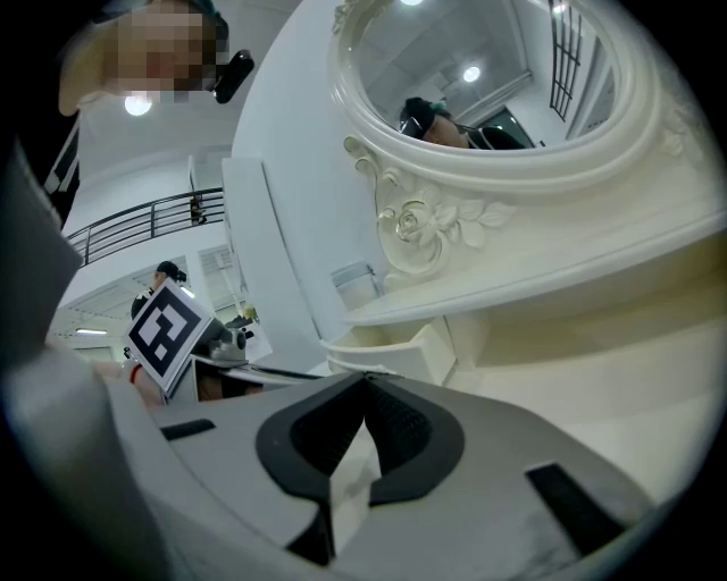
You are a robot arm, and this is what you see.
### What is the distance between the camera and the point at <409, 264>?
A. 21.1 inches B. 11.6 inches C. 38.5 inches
B.

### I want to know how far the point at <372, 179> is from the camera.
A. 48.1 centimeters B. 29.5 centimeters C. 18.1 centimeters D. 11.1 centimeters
B.

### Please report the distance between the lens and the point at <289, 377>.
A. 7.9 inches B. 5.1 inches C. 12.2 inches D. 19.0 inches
B.

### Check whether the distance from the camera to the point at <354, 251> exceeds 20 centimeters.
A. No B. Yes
B.

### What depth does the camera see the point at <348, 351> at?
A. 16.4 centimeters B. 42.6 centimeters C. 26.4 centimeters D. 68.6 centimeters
A.

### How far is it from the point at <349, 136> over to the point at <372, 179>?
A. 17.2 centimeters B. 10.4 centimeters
B.

